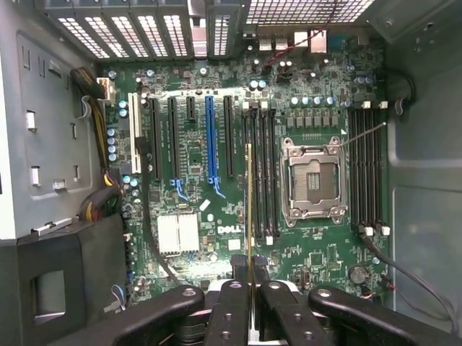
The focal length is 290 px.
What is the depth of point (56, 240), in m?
0.191
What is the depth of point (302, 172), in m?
0.326
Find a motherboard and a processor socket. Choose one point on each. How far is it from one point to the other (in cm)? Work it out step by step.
Motherboard: pixel (242, 131), depth ≈ 32.1 cm
Processor socket: pixel (313, 187), depth ≈ 32.7 cm
Offset in the image plane ≈ 10.3 cm
Depth offset = 32.7 − 32.1 = 0.6 cm
Straight-line distance = √(offset in the image plane² + depth offset²) = √(10.3² + 0.6²) = 10.3 cm
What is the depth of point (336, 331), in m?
0.096
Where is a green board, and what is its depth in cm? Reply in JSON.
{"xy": [320, 248], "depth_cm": 33.4}
